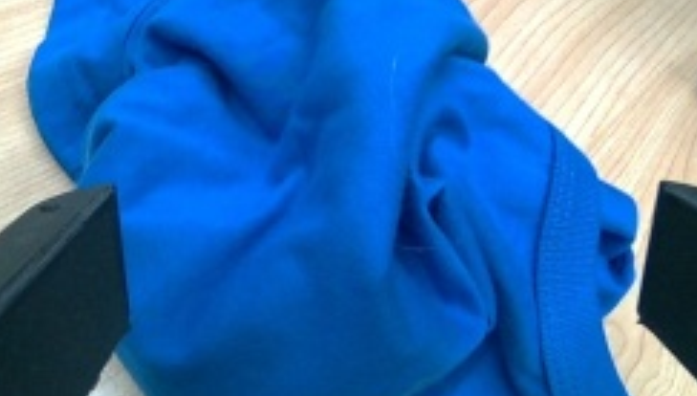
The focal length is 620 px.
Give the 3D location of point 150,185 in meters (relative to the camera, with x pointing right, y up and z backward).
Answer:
(-0.042, 0.003, -0.130)

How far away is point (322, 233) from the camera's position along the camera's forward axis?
0.11 meters

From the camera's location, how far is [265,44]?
0.15 m

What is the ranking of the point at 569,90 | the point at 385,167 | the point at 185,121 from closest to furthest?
the point at 385,167
the point at 185,121
the point at 569,90

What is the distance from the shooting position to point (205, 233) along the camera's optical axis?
126mm

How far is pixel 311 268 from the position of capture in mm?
114

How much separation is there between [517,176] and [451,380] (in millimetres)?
53

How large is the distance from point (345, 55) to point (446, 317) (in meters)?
0.06

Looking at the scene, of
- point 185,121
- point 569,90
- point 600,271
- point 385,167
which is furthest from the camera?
point 569,90

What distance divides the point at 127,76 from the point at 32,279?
10.8 cm

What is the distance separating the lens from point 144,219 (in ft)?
0.41

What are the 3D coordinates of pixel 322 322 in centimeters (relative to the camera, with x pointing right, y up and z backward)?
(-0.5, -2.3, -11.5)

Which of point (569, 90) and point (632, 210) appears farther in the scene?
point (569, 90)

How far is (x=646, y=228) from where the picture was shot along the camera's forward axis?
8.96 inches

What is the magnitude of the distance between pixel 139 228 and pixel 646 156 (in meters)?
0.20

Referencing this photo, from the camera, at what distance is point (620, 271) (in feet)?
0.59

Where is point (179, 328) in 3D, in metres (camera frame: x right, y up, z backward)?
(-0.033, -0.025, -0.121)

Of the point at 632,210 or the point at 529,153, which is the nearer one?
the point at 529,153

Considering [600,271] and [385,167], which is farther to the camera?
[600,271]

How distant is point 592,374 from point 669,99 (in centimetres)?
16.2

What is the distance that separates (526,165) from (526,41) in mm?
128

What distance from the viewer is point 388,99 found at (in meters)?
0.12

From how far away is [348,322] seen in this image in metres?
0.11
